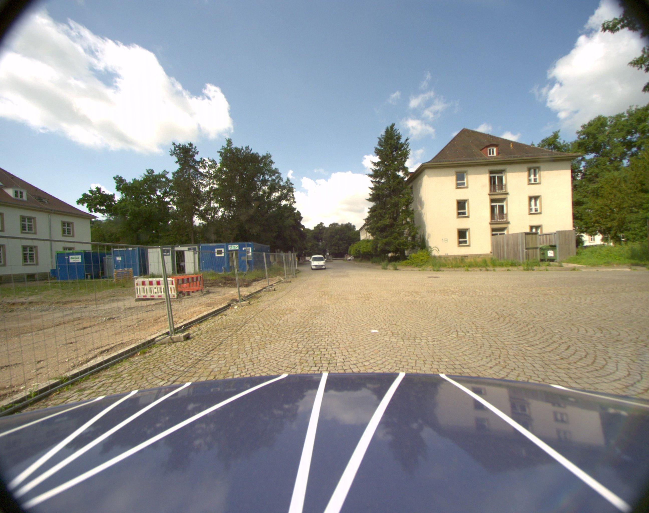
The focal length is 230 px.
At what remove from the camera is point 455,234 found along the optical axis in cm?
2748

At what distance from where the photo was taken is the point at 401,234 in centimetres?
2758

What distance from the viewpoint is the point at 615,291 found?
791 cm

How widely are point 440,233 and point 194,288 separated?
26265 mm

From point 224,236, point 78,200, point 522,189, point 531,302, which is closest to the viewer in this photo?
point 531,302

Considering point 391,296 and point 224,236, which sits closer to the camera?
point 391,296

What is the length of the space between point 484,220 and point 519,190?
17.5ft

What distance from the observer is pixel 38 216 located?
97.5 ft

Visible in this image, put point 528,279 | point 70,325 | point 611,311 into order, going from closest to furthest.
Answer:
point 611,311 → point 70,325 → point 528,279

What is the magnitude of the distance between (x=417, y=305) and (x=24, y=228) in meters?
45.8

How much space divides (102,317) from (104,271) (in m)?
18.9

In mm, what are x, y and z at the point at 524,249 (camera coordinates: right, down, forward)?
(15690, -781, 18032)

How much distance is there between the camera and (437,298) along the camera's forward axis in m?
8.01

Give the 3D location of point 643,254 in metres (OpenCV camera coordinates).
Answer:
(21.48, -0.31, 15.43)

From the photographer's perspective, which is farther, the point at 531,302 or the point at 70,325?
the point at 70,325

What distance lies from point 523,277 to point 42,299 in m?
27.4

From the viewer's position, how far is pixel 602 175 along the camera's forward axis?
34.2 metres

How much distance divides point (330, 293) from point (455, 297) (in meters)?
4.78

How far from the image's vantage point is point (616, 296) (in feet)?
23.9

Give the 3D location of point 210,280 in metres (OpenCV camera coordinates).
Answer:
(-8.37, 1.53, 16.59)

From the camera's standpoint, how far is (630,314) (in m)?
5.41

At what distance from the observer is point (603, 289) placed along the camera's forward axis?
27.4 ft

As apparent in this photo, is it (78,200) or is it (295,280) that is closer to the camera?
(295,280)
